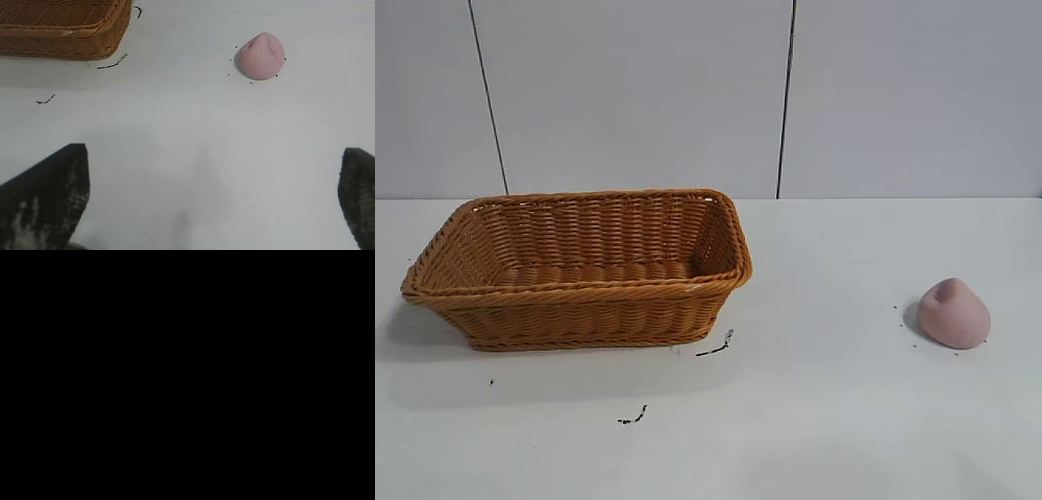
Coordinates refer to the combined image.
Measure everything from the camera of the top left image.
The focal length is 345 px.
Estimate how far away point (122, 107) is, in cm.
46.2
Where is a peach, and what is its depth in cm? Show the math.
Pixel: (260, 56)
Edges: (245, 75), (279, 41)
Size in pixels = √((279 - 245)² + (75 - 41)²) = 48 px
Actual size ≈ 6.6 cm
Depth = focal length · actual size / size in pixels = 345 · 6.6 / 48 = 47.4 cm
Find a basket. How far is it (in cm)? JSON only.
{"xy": [61, 2], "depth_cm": 61.3}
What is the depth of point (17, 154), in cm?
42.1
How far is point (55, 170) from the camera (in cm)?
9.7
